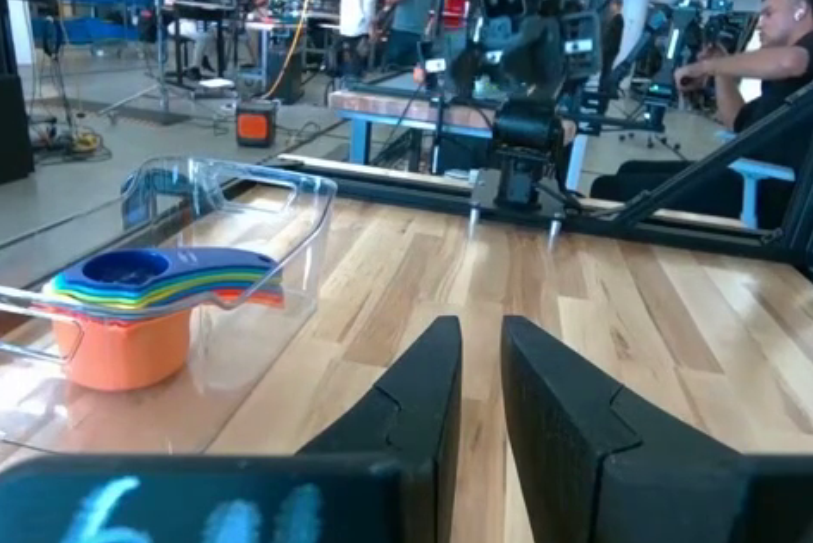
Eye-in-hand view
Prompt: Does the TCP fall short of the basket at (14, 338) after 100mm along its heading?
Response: yes

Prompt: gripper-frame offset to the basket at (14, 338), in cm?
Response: 31.3 left, 14.2 down and 25.3 forward

